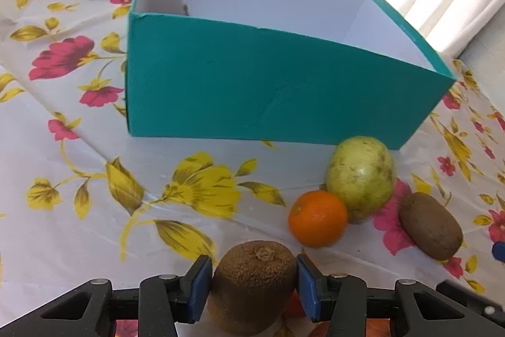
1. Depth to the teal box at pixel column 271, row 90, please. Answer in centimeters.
Roughly 22.0 cm from the viewpoint.
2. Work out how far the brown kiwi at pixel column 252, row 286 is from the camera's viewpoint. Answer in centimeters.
It's roughly 12.3 cm from the lens.
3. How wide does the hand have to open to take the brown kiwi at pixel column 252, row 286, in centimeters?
3.6 cm, roughly.
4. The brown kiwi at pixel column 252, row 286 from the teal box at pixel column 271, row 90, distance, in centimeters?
Best guess: 14.8 cm.
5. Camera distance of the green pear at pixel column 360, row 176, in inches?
Around 8.3 in.
